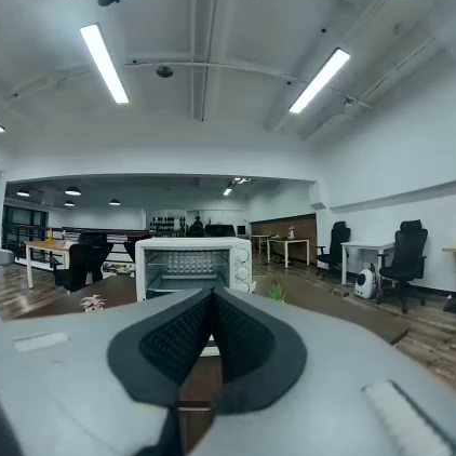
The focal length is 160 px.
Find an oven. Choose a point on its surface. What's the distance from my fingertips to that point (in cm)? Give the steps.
Where the fingertips would meet: pixel (202, 285), depth ≈ 10.7 cm
Oven: pixel (189, 264), depth ≈ 78.2 cm
Forward = object depth - fingertip depth = 78.2 - 10.7 = 67.5 cm
Right of the fingertips ≈ -10.6 cm
Down from the fingertips ≈ 22.4 cm
Total distance = sqrt(forward^2 + right^2 + down^2) = sqrt(67.5^2 + (-10.6)^2 + 22.4^2) = 71.9 cm
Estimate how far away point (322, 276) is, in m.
3.178
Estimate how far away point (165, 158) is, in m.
3.034
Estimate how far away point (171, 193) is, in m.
4.755
